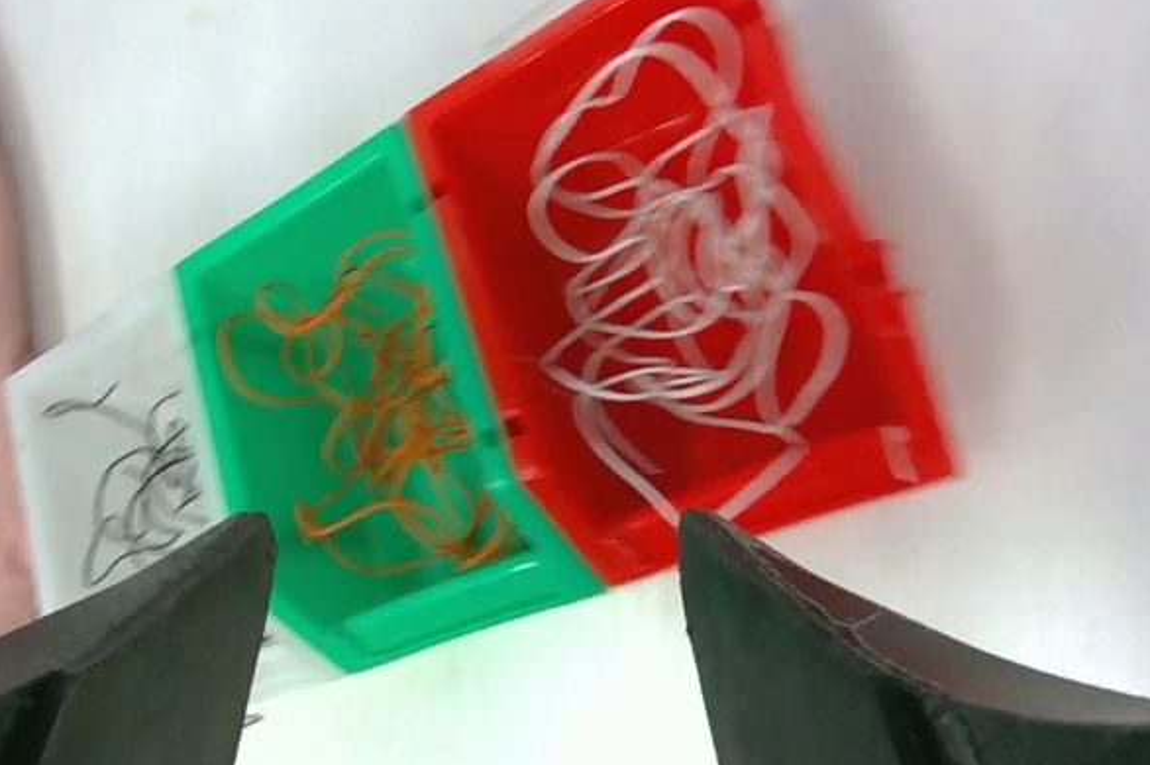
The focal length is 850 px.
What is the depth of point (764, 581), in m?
0.107
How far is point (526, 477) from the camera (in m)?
0.269
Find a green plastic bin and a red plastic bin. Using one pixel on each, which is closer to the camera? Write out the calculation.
Green plastic bin: pixel (369, 618), depth: about 33.0 cm
Red plastic bin: pixel (872, 428), depth: about 25.0 cm
Compare the depths: 25.0 < 33.0
Answer: red plastic bin
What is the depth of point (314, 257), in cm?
35.0
